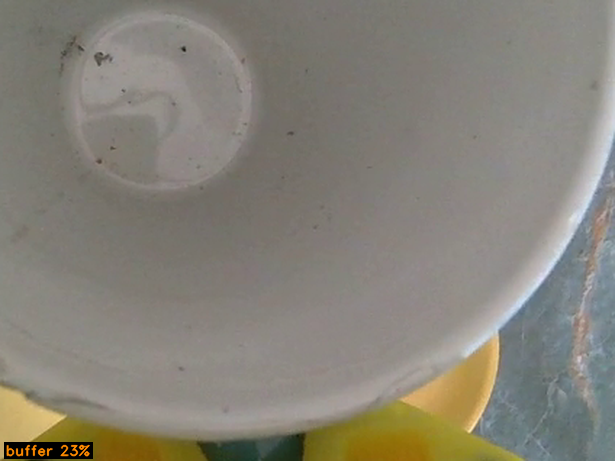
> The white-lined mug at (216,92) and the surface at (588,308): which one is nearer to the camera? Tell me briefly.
The white-lined mug at (216,92) is closest.
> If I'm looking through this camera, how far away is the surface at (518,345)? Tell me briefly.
The camera is 200 millimeters from the surface at (518,345).
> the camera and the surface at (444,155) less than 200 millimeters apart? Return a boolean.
true
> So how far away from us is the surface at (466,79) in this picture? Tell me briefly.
The camera is 82 millimeters from the surface at (466,79).
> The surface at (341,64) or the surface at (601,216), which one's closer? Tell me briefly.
The surface at (341,64) is nearer.
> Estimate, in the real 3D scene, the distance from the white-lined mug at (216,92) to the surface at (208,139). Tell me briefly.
Best guess: 12 millimeters.
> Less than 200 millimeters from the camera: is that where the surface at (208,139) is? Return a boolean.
true
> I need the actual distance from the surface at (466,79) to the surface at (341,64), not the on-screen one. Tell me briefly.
roughly 30 millimeters
